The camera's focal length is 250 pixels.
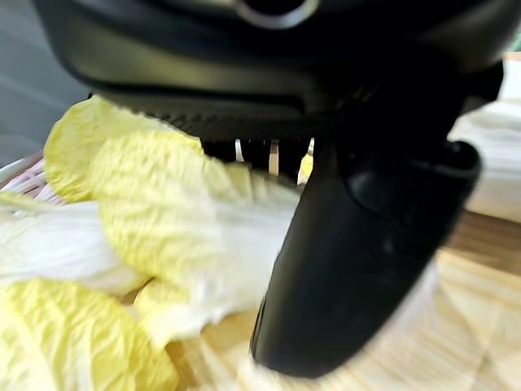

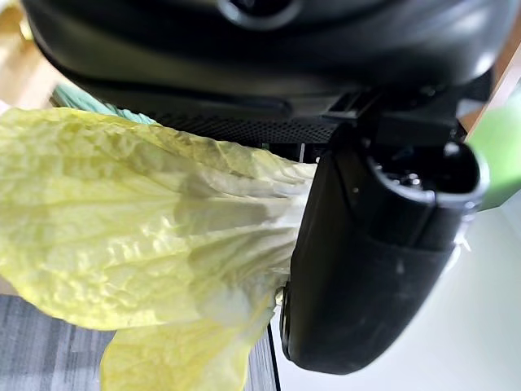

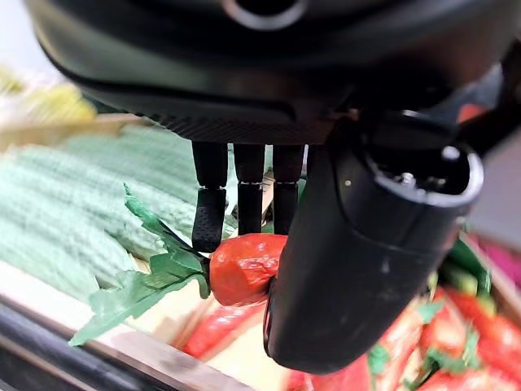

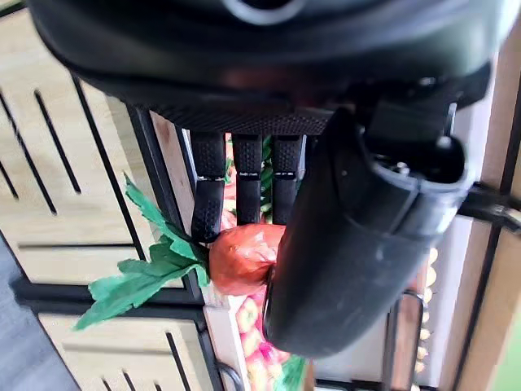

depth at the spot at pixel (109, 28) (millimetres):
43
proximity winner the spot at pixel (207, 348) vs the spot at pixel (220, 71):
spot at pixel (220, 71)
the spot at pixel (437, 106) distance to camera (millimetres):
51
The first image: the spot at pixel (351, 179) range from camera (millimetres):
61
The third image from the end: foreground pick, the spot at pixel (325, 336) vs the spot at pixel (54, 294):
spot at pixel (325, 336)
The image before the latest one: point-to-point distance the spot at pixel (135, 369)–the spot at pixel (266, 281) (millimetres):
106
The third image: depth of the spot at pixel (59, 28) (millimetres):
44
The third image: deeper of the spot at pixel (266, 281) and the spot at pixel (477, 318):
spot at pixel (477, 318)
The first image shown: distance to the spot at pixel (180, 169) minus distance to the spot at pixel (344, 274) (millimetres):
58
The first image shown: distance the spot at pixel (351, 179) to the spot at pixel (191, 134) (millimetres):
55
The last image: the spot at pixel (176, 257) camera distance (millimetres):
143
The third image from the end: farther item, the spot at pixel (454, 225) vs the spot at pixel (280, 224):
spot at pixel (280, 224)
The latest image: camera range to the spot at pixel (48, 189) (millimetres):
533
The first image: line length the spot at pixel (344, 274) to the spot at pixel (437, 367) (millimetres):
105
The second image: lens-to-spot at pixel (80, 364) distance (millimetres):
799
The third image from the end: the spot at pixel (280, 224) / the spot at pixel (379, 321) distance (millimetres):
47
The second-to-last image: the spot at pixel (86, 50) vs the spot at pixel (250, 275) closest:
spot at pixel (86, 50)
